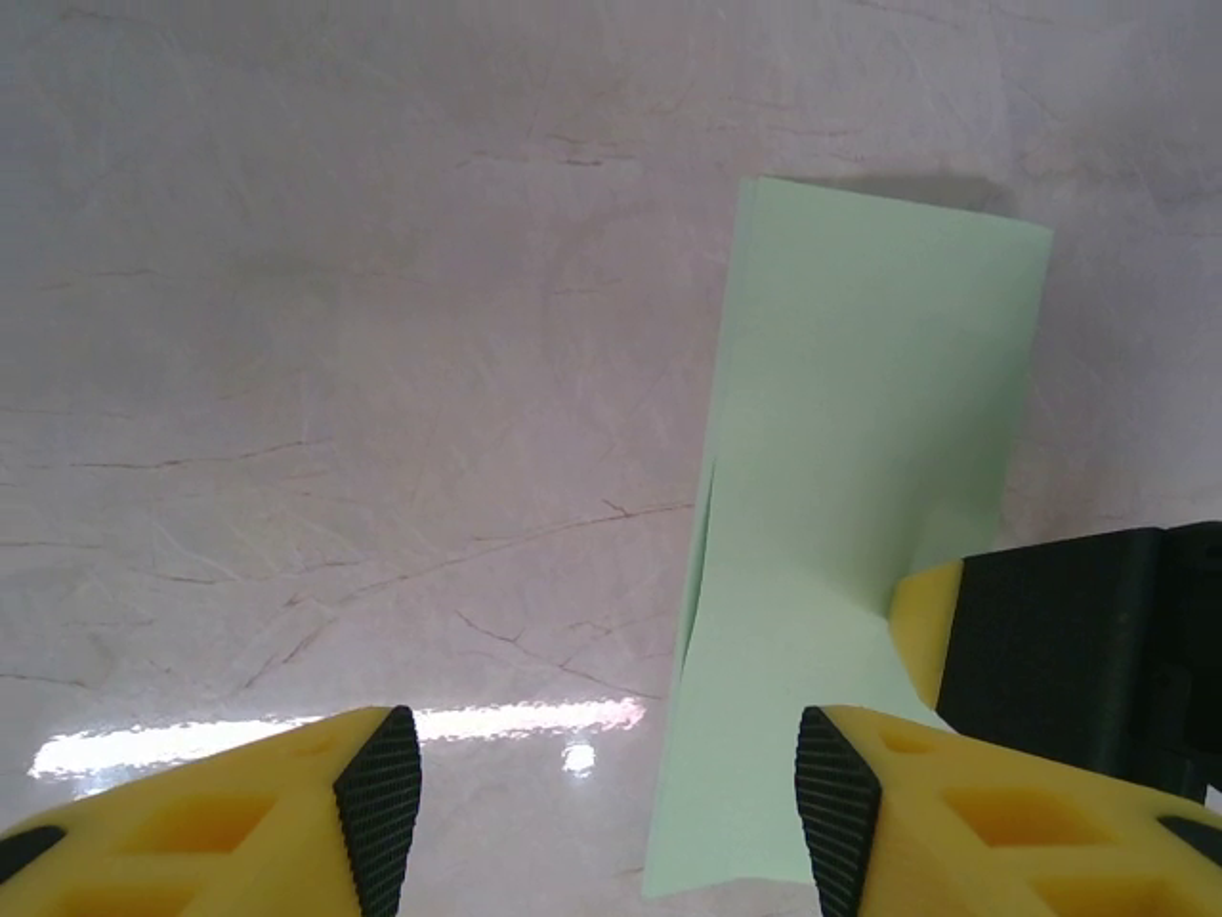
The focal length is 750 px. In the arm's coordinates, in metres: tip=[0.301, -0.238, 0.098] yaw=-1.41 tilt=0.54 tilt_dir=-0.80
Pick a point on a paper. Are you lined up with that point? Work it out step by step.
Paper: pixel (881, 316)
Going straight down, the gripper lands at: (443, 572)
Error right in the image ≈ 0.119 m
Error up in the image ≈ 0.056 m
Image right, in the arm's axes = (cos(yaw), sin(yaw)) = (cos(-1.41), sin(-1.41)) = (0.160, -0.987)
Image up, in the arm's axes = (-sin(yaw), cos(yaw)) = (0.987, 0.160)
Move = error right · image right + error up · image up = 0.119 · (0.160, -0.987) + 0.056 · (0.987, 0.160) = (0.074, -0.108) m
New position = tip + move = (0.301, -0.238) + (0.074, -0.108) = (0.375, -0.346) m
Distance to move = √(0.074² + (-0.108)²) = 0.131 m
Lined up (within 0.02 m)? 0.131 ≥ 0.02, so no
